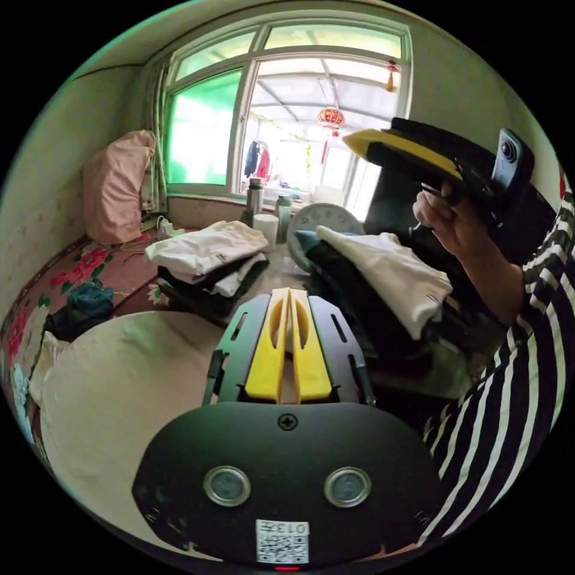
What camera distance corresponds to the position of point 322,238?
0.33m

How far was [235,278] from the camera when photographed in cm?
45.6

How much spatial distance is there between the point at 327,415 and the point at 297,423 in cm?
1.0

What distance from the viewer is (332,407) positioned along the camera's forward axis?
50 millimetres

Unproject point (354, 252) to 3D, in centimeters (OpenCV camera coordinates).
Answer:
(11.5, -6.8, 28.2)

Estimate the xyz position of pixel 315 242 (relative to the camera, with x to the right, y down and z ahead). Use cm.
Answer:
(5.3, -9.7, 32.9)

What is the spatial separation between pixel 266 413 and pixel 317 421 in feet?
0.06

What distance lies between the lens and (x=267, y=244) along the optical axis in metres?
0.55

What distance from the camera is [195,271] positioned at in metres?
0.35

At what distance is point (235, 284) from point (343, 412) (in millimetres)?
440

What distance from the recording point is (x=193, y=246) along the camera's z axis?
15.55 inches

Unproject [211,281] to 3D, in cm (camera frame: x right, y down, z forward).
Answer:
(-20.3, -2.3, 40.7)

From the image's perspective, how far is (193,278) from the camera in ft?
1.21

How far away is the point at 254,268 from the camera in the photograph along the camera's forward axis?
532mm

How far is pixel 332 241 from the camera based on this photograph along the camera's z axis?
0.31 metres
